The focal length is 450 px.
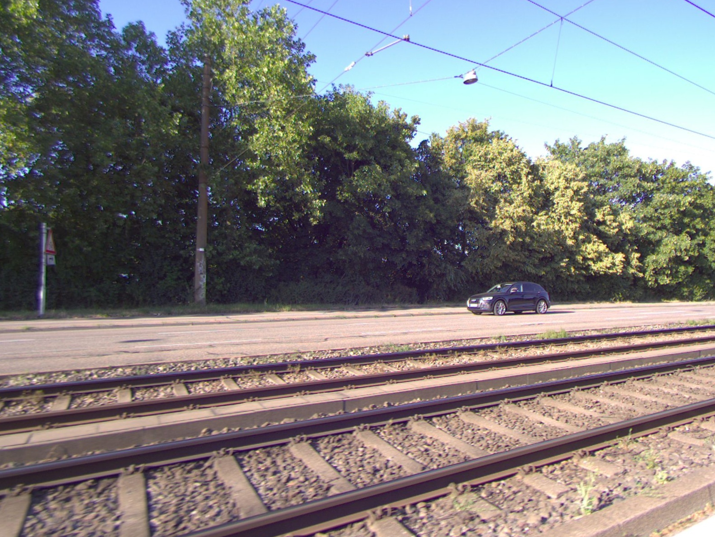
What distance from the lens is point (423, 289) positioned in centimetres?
3048

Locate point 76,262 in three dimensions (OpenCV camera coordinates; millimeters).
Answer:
(-12799, -257, 21036)

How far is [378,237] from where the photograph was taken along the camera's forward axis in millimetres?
24446

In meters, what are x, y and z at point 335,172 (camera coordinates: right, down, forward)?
(-1.27, -5.33, 25.90)

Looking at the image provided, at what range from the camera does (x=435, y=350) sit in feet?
28.7

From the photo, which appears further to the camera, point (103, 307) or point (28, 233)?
point (103, 307)

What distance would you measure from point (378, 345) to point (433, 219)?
19091 millimetres

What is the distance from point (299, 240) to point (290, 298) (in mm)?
4550

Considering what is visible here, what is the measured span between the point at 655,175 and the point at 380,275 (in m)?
30.6

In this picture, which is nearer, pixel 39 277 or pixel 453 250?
pixel 39 277

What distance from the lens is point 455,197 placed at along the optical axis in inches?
1121

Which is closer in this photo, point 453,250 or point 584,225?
point 453,250

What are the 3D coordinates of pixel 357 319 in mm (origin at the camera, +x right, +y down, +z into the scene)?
(18, 1890, 17240)

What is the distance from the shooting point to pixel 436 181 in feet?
104

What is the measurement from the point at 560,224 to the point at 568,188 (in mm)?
2685

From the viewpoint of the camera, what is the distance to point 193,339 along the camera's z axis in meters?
11.1

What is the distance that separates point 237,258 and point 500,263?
57.5ft

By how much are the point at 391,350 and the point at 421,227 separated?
18525 mm

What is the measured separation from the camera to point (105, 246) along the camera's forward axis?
2157 cm

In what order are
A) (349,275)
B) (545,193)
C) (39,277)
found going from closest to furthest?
1. (39,277)
2. (349,275)
3. (545,193)

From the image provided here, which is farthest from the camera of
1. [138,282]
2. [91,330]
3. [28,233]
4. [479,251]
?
[479,251]

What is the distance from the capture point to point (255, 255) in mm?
22845

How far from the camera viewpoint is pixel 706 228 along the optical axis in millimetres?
37384
